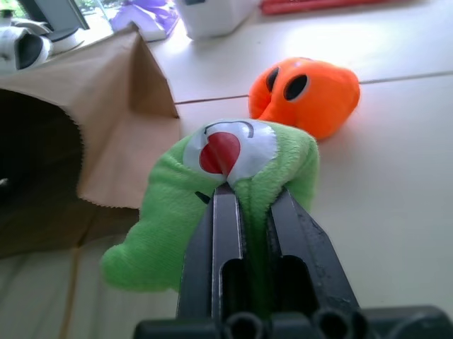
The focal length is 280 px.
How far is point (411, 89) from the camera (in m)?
0.225
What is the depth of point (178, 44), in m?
0.445
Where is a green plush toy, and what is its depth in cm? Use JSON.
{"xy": [262, 157], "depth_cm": 9.1}
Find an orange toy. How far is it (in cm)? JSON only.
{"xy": [310, 95], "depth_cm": 19.3}
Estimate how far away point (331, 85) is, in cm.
19.3
